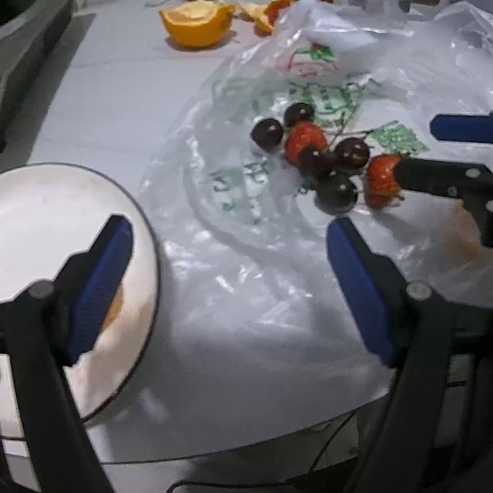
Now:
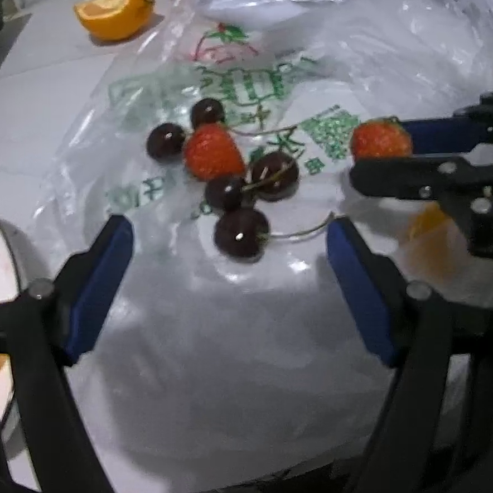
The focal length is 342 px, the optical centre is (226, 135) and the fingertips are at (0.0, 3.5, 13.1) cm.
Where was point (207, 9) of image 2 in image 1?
[309, 30]
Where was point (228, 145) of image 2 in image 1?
[323, 139]
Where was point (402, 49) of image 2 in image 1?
[447, 79]
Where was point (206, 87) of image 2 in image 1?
[292, 95]
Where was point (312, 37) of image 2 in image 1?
[379, 63]
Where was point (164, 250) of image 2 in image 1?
[267, 219]
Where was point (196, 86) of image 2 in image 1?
[284, 93]
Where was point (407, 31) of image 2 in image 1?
[453, 64]
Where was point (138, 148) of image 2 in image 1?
[239, 137]
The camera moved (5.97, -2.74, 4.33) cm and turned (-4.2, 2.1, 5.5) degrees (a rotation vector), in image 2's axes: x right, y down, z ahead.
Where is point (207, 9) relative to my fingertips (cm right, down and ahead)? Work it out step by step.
In image 1: (309, 30)
Lens distortion: too large to triangulate
Estimated depth ≈ 22.2 cm
Right of the camera ≈ -1.3 cm
Down from the camera ≈ -8.6 cm
From the fingertips = (right, down, depth) - fingertips = (-1.3, -8.6, 22.2) - (0.0, 3.5, 13.1) = (-1.3, -12.1, 9.1) cm
If I closed now, would that point be between the fingertips? no
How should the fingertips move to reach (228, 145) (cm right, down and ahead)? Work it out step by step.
In image 1: (323, 139)
Lens distortion: small
Corrected for the turn = (323, 139) rotated by (4.2, -2.1, -5.5) degrees = (309, 105)
Disparity in x = 309 - 228 = 81 px
Pixels from centre = 309 - 226 = 83 px
Depth = (focal length · move right - pixels from centre · move ahead) / disparity = (342 · 5.97 - 83 · 4.33) / 81 = (2041.74 - 359.39) / 81 = 1682.35 / 81 = 20.8 cm
Right of the camera = (x - centre x) · depth / focal length = (228 - 226) · 20.8 / 342 = 0.1 cm
Down from the camera = (y - centre y) · depth / focal length = (145 - 135) · 20.8 / 342 = 0.6 cm
From the fingertips = (right, down, depth) - fingertips = (0.1, 0.6, 20.8) - (0.0, 3.5, 13.1) = (0.1, -2.9, 7.7) cm
If I closed now, would that point be between the fingertips? no
